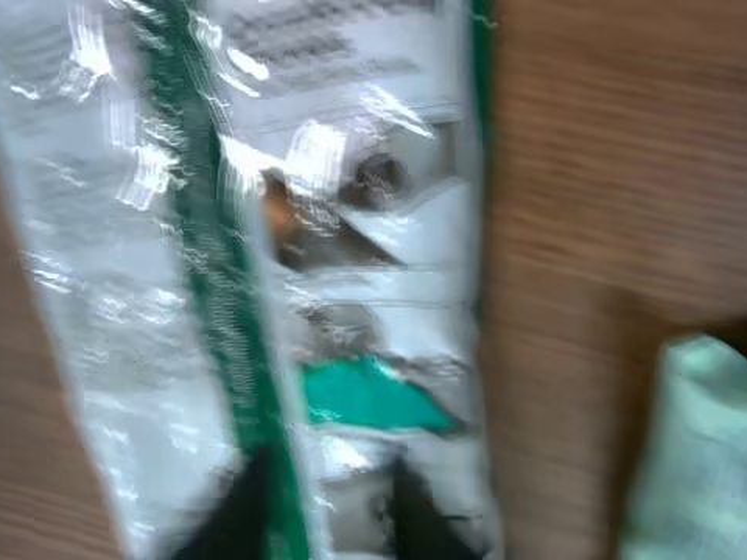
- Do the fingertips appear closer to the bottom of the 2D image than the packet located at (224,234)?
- Yes.
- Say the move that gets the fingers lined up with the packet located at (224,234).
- Go 31 millimeters to the left and 21 millimeters up.
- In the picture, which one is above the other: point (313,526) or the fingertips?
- In the picture, the fingertips are above point (313,526).
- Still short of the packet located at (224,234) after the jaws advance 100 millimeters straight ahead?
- no
